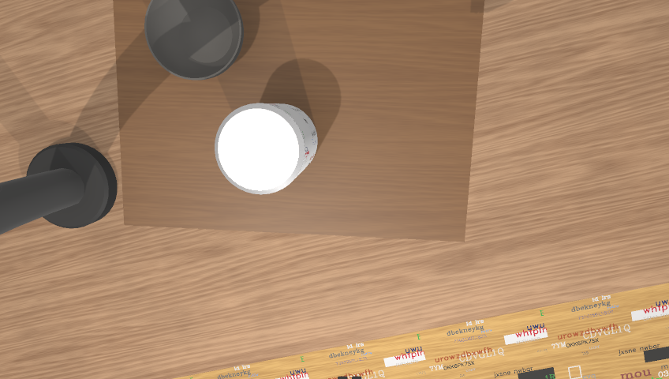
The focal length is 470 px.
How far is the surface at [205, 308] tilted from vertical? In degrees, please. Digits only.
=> 90
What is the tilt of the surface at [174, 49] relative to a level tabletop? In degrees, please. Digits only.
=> 46
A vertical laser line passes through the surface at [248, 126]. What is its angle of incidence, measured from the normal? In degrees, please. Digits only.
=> 0
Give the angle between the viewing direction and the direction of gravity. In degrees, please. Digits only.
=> 11
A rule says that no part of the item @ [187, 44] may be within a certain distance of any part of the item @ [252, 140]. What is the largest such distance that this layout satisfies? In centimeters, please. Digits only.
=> 4.5
